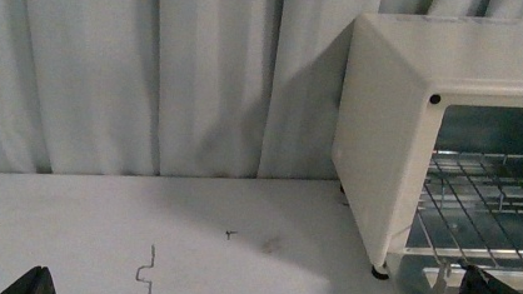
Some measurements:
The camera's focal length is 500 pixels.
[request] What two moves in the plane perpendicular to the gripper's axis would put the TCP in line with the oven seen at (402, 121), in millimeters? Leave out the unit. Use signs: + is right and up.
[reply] +149, -95
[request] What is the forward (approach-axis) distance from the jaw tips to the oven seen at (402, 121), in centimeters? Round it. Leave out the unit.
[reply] 28
